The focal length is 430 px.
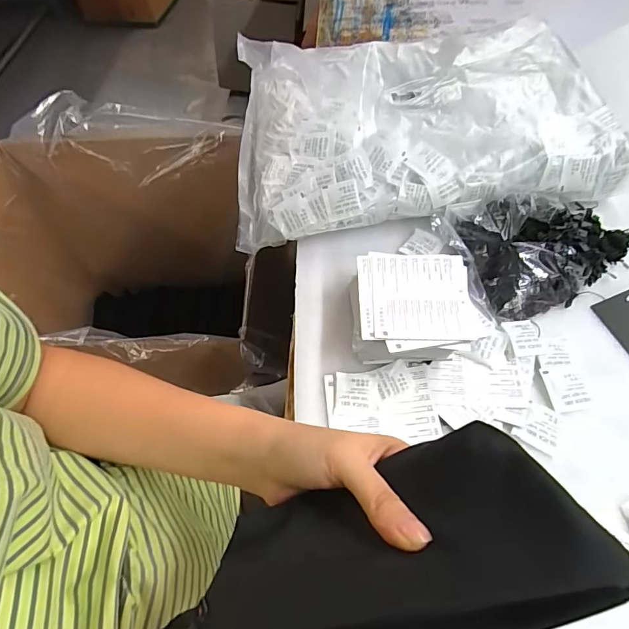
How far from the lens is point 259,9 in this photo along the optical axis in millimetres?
1908

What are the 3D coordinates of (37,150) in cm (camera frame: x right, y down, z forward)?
(-58.9, -34.9, 90.9)

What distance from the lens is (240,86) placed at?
2294 mm

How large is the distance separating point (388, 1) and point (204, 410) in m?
0.977

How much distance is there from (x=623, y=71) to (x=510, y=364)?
68.4 centimetres

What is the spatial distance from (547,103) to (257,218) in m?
0.376

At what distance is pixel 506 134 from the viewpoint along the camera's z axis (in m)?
0.499

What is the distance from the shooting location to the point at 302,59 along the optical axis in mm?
613

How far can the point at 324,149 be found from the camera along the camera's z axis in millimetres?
500

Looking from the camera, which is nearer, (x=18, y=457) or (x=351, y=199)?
(x=18, y=457)

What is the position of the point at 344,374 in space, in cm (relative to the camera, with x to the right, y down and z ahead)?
(2.9, 5.9, 42.0)

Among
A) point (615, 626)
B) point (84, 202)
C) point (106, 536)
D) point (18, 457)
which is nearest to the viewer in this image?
point (18, 457)

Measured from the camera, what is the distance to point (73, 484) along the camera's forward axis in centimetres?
29.1

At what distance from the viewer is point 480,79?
0.542 metres

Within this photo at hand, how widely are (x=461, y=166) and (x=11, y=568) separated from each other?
0.516 metres

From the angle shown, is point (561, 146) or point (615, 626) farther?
point (561, 146)

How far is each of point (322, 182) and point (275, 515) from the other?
1.189ft

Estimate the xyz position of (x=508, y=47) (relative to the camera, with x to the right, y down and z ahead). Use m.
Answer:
(0.277, -0.381, 0.613)

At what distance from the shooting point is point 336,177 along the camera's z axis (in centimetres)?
48.6

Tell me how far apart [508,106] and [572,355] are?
304 mm

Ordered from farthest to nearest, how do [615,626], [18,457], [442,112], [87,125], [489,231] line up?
[87,125] → [442,112] → [489,231] → [615,626] → [18,457]

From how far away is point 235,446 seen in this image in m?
0.275

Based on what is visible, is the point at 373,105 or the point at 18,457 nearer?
the point at 18,457
